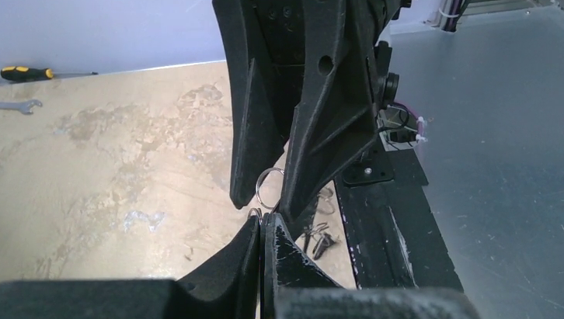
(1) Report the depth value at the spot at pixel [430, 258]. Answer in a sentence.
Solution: Its depth is about 38.4 cm.
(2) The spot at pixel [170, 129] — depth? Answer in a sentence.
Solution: I'd say 56.0 cm.
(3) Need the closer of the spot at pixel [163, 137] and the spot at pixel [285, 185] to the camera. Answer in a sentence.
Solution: Pretty sure it's the spot at pixel [285, 185].
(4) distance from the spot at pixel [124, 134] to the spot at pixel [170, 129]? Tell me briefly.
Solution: Straight line: 7.8 cm.
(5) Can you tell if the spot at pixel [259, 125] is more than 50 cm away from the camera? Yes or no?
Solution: No
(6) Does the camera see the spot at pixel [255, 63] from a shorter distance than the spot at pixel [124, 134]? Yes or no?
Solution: Yes
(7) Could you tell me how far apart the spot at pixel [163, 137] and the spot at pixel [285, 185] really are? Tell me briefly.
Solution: 42.9 cm
